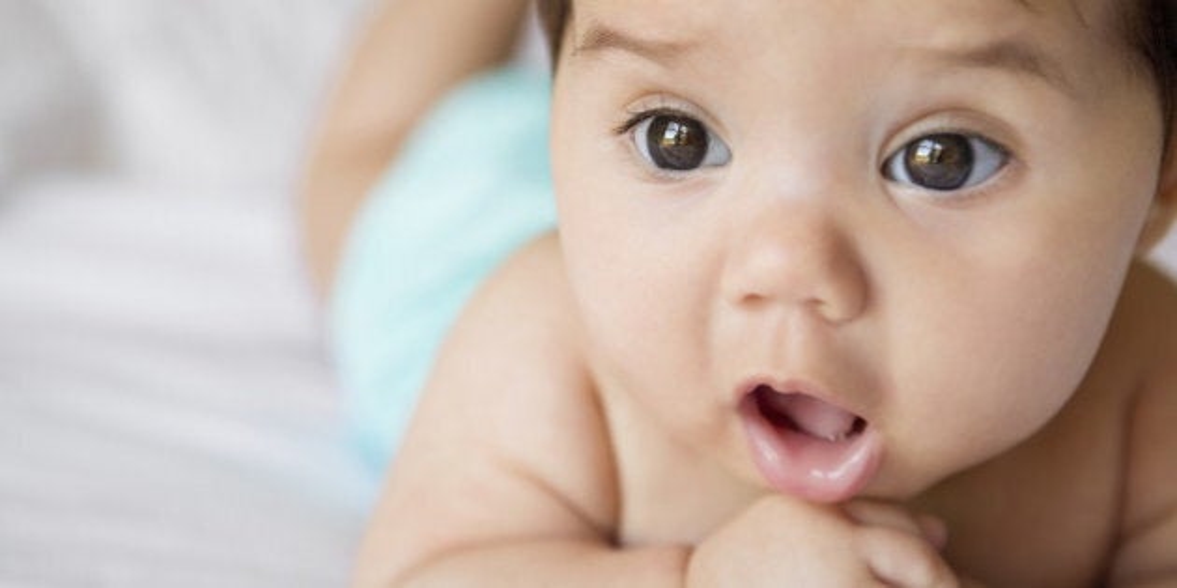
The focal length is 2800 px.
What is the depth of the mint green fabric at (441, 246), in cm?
66.3
